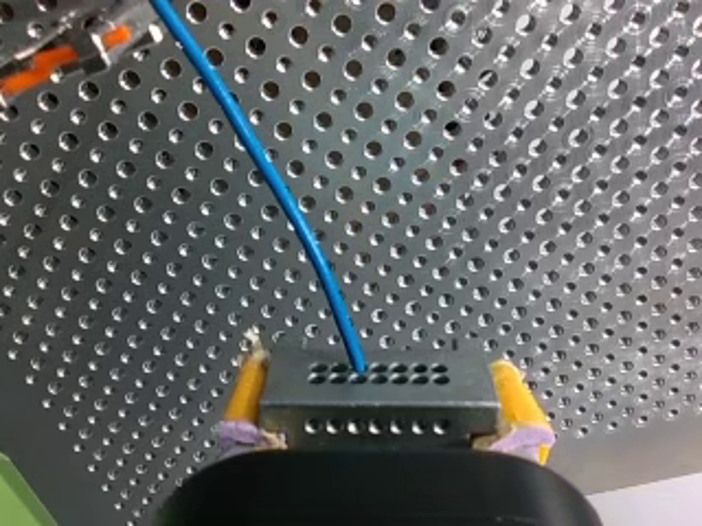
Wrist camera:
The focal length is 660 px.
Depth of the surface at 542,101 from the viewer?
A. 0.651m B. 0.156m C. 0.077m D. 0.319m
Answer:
D
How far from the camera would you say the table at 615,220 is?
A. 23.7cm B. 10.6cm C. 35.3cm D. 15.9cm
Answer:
C
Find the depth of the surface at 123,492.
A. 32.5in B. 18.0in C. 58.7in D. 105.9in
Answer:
B
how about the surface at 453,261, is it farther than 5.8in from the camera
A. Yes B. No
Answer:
A
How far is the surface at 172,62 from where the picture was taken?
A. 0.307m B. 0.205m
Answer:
A
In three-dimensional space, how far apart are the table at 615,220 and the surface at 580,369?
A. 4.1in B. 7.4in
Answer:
A
